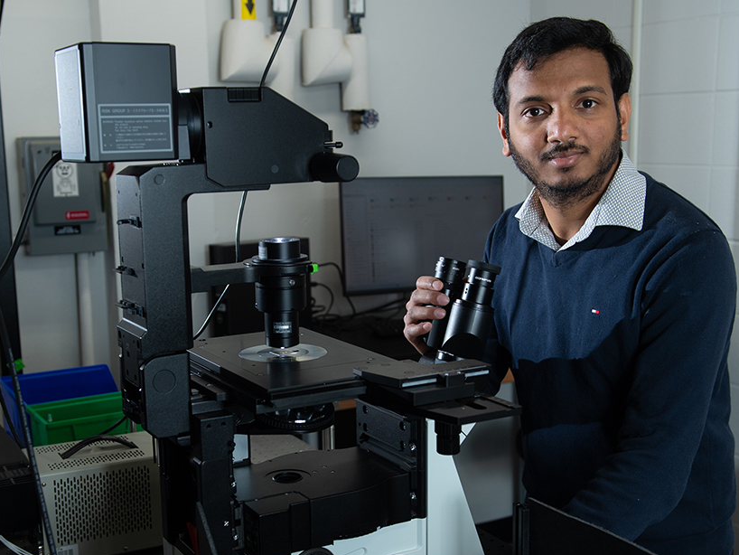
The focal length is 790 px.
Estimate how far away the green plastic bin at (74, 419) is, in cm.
155.1
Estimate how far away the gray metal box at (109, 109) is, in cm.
81.6
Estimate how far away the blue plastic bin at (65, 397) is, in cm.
205.3
